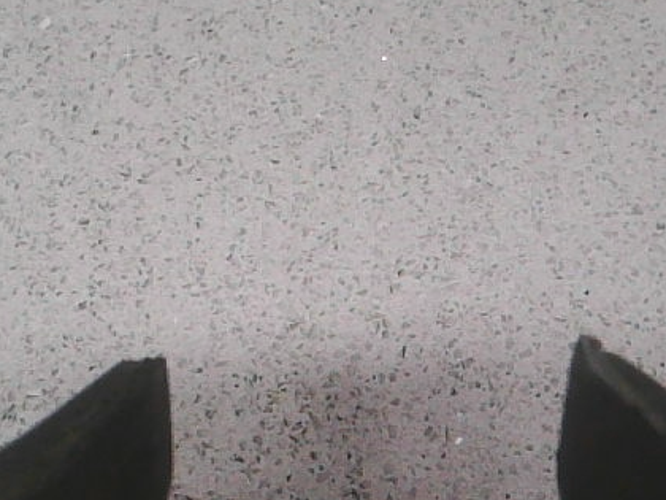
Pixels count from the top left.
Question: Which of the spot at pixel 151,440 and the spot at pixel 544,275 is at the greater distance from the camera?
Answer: spot at pixel 544,275

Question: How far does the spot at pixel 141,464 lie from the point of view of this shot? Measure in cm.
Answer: 10.6

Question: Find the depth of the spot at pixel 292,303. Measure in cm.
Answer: 25.4

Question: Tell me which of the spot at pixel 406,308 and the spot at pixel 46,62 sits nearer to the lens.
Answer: spot at pixel 406,308

